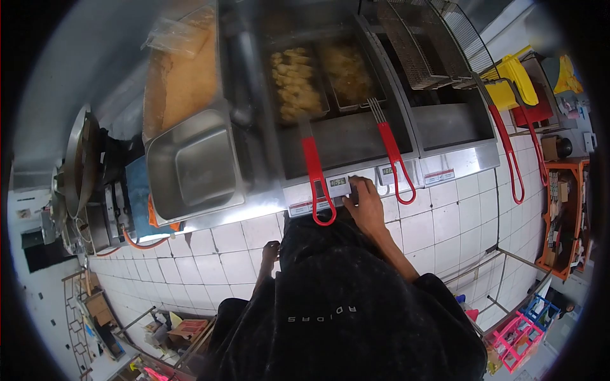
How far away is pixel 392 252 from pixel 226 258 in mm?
1494

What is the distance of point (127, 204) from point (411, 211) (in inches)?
70.71

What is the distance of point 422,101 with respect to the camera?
663mm

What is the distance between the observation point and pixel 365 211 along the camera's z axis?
40.8cm

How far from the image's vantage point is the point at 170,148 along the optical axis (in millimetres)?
540

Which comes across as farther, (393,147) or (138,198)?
(138,198)

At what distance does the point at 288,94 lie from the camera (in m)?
0.606

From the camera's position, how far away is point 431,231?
1.327 m

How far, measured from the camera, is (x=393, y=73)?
45.9 centimetres

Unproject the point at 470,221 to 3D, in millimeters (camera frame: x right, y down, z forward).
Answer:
(1480, 239, 1263)

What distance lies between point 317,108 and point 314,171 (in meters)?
0.277

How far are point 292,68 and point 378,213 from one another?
0.572 meters

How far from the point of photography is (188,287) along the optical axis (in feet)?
5.083

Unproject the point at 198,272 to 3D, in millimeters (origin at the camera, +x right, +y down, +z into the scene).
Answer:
(-1008, 739, 1535)

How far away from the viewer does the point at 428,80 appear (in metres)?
0.388

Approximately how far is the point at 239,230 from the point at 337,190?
1.192 m

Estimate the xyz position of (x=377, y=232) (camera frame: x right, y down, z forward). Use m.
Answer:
(0.156, 0.081, 0.396)

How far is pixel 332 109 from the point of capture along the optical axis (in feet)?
1.932

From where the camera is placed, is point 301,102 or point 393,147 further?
point 301,102

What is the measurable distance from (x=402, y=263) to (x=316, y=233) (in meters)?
0.233
